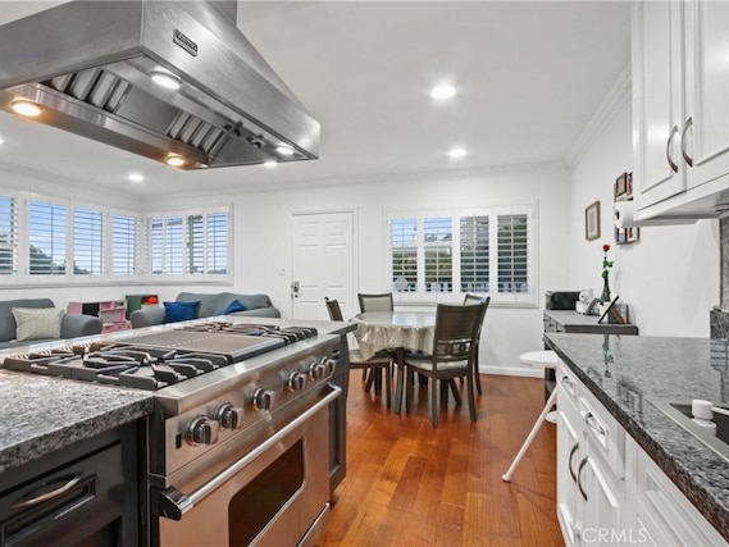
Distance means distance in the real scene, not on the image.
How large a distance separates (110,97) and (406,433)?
2597 millimetres

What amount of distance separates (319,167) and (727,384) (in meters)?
4.22

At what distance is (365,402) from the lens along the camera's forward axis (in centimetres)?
348

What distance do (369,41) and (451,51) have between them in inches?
19.0

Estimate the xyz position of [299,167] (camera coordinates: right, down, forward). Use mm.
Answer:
(-793, -1291, 4622)

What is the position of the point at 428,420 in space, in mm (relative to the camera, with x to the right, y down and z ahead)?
(511, 1174, 3026)

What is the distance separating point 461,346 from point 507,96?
1914mm

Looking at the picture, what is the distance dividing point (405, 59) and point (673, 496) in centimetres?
234

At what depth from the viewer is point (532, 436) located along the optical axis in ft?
6.92

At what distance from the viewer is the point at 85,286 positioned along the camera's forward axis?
5.21 metres

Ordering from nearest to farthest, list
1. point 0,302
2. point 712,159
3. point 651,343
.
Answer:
point 712,159
point 651,343
point 0,302

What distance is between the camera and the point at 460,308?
9.20 feet

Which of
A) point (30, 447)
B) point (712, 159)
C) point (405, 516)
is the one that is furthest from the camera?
point (405, 516)

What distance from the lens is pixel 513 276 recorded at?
4436 millimetres

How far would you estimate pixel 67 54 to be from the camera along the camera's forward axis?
95cm

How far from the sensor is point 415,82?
2547 mm

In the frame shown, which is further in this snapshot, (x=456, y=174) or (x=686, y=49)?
(x=456, y=174)

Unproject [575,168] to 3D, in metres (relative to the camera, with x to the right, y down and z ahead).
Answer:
(2.25, -1.12, 4.03)

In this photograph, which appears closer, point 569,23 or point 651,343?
point 651,343

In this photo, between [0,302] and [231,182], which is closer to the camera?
[0,302]

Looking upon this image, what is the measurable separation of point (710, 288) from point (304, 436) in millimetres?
1851

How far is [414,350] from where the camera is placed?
328 centimetres

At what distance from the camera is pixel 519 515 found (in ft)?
6.07
